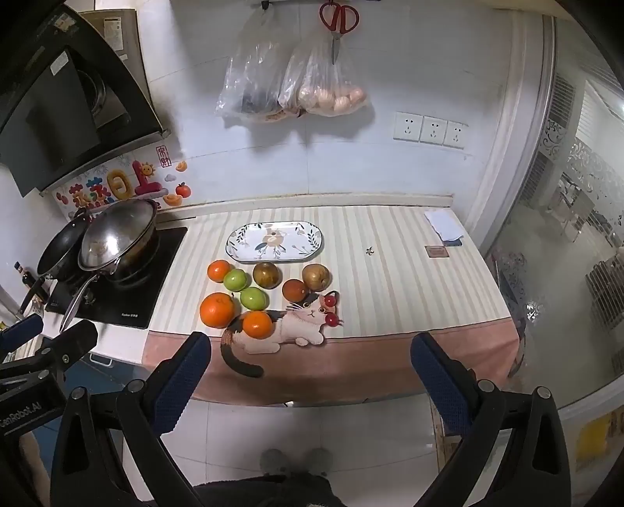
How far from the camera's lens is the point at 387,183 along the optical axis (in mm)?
766

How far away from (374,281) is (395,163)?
40.6 cm

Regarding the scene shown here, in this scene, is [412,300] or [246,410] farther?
[246,410]

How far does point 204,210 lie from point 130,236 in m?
0.323

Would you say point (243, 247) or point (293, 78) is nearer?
point (293, 78)

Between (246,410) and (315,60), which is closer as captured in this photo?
(315,60)

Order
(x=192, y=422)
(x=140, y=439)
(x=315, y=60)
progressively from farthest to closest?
(x=192, y=422), (x=315, y=60), (x=140, y=439)

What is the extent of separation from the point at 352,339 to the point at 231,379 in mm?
280

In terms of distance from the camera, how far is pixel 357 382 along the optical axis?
47.3 cm

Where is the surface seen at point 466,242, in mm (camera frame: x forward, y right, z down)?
(690, 530, -79)

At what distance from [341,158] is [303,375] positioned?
0.618m

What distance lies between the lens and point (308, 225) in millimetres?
717

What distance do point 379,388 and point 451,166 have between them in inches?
29.47

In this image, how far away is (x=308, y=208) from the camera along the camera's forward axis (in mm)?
817

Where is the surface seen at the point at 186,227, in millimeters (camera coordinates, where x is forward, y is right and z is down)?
(781, -446, -136)

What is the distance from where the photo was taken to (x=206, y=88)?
48.8 centimetres

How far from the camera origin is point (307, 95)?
0.463 meters

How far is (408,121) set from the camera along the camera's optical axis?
584mm

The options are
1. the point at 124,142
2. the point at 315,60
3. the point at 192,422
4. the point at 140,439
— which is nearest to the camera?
the point at 140,439

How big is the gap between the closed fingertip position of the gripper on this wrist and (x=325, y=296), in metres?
0.444

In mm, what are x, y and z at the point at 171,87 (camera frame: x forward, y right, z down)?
(460, -398, -508)

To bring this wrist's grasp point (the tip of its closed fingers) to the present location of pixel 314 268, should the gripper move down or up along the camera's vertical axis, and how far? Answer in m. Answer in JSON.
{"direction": "up", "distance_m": 0.030}

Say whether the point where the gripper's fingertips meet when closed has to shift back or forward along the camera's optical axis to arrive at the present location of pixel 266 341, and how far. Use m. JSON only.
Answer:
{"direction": "forward", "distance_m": 0.377}

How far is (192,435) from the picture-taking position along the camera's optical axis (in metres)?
0.928

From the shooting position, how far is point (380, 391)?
1.670 ft

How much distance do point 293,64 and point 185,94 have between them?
0.332 metres

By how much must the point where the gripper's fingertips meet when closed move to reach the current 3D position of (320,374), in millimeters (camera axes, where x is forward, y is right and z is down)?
(326, 20, 185)
